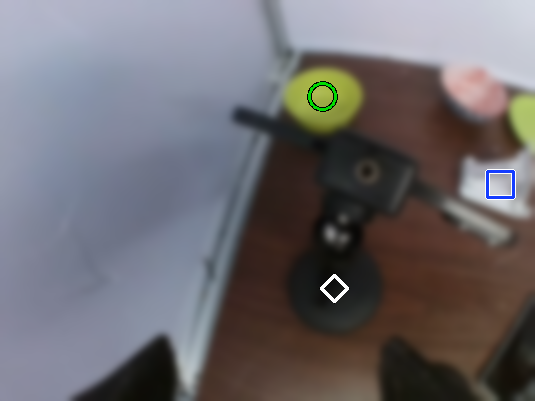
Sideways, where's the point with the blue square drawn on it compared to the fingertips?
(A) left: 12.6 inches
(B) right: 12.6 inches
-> (B) right: 12.6 inches
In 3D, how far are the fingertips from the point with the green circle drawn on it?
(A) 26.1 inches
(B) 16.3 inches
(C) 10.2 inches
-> (B) 16.3 inches
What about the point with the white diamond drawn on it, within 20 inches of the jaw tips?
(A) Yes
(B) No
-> (A) Yes
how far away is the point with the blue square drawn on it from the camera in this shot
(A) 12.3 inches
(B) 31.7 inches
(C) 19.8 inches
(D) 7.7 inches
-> (A) 12.3 inches
